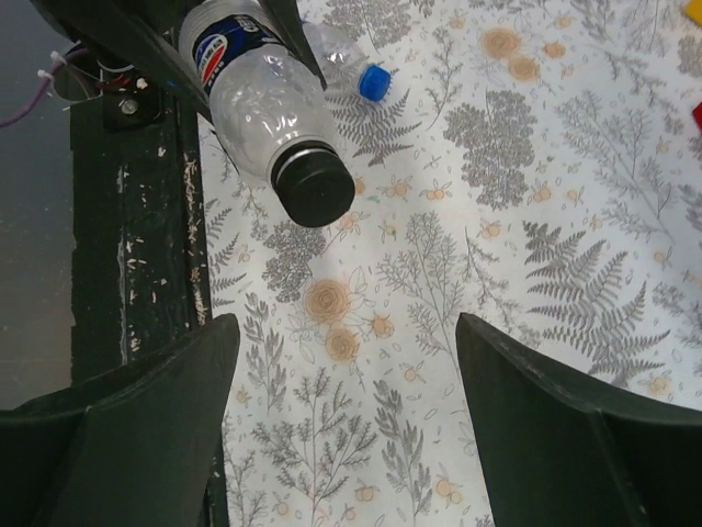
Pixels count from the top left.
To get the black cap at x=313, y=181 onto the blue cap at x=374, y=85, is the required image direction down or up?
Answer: up
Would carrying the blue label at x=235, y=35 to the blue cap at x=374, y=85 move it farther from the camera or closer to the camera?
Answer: farther
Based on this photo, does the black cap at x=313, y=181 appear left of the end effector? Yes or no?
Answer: yes
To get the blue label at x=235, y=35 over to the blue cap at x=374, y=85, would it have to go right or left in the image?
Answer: right
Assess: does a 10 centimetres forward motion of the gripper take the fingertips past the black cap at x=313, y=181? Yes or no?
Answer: yes
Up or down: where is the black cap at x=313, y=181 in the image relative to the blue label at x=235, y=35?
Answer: down
